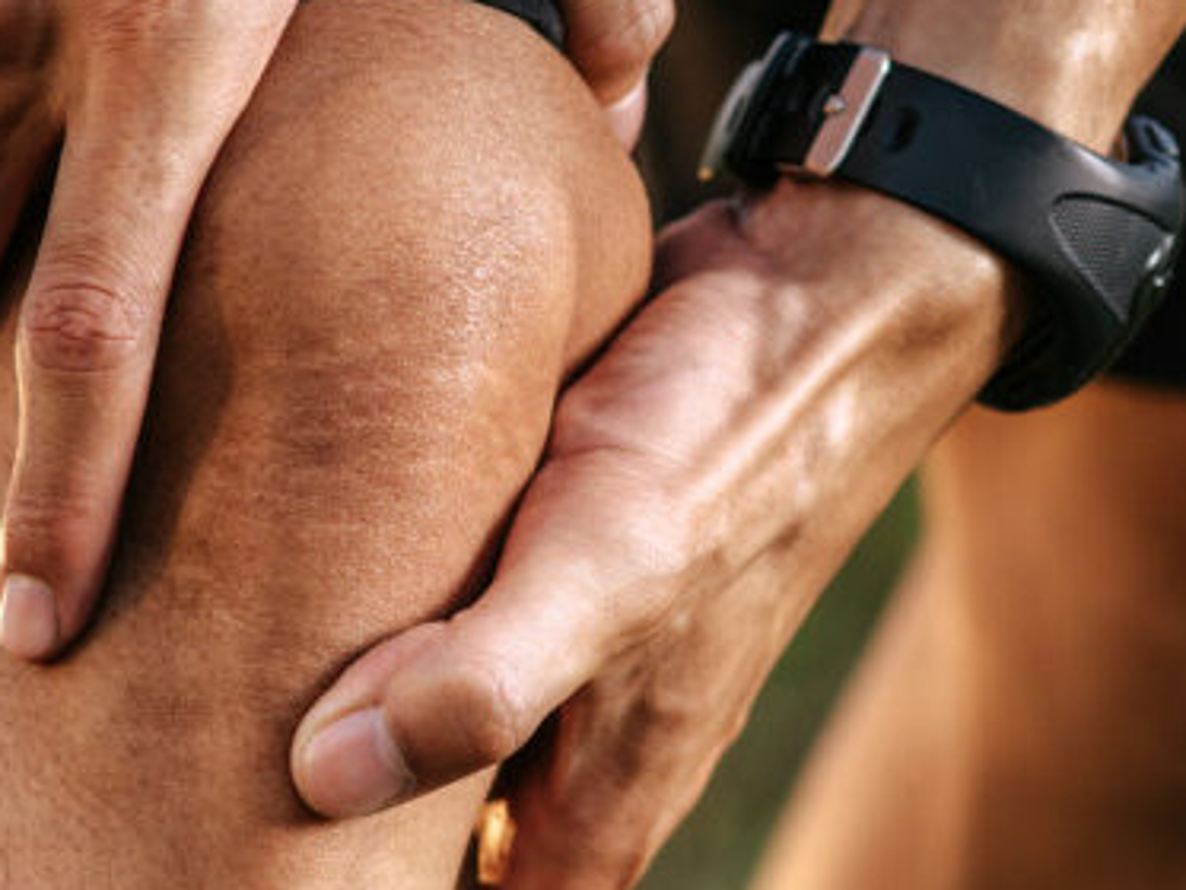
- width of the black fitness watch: 4.2 centimetres
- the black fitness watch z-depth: 65.3 centimetres
